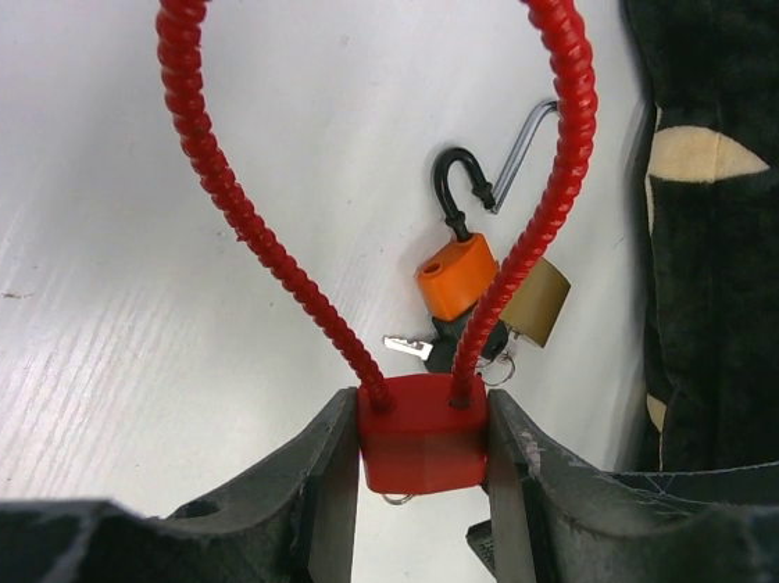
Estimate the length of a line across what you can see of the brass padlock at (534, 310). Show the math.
True size ≈ 4.5 cm
Opposite edges: (520, 333), (559, 272)
Size in pixels = √((559 − 520)² + (333 − 272)²) = 72 px
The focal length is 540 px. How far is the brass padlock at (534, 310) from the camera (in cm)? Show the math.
Depth = focal length × true size ÷ size in pixels = 540 × 4.5 ÷ 72 = 33.8 cm
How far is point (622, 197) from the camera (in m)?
0.384
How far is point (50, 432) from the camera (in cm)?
18.0
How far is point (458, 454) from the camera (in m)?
0.136
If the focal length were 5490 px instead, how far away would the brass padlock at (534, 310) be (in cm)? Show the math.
Depth = focal length × true size ÷ size in pixels = 5490 × 4.5 ÷ 72 = 343.1 cm
